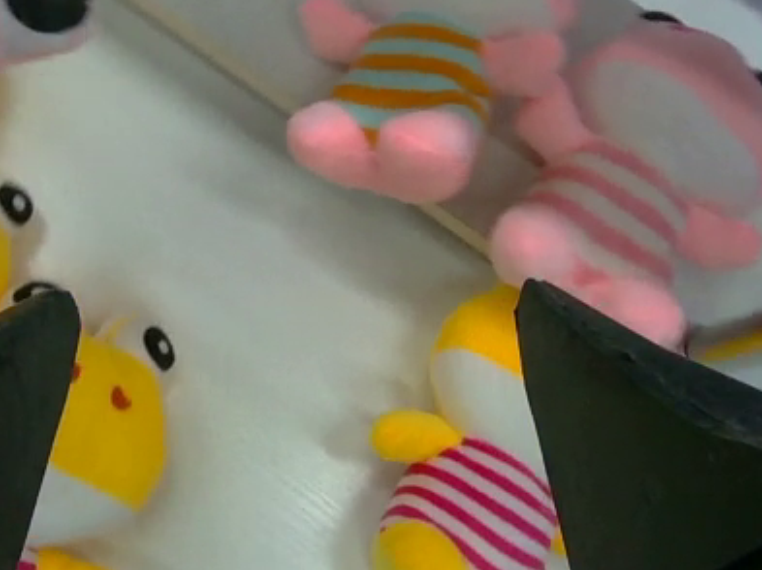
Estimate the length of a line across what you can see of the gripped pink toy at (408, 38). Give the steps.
True size ≈ 13.5 cm
Edges: (300, 11), (556, 75)
Size in pixels = √((556 − 300)² + (75 − 11)²) = 264 px
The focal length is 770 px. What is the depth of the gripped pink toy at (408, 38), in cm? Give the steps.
Distance = focal length × true size ÷ size in pixels = 770 × 13.5 ÷ 264 = 39.4 cm
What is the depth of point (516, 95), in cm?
36.6
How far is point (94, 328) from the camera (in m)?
0.411
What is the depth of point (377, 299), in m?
0.447
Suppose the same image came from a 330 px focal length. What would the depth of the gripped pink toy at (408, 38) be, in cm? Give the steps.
Distance = focal length × true size ÷ size in pixels = 330 × 13.5 ÷ 264 = 16.9 cm
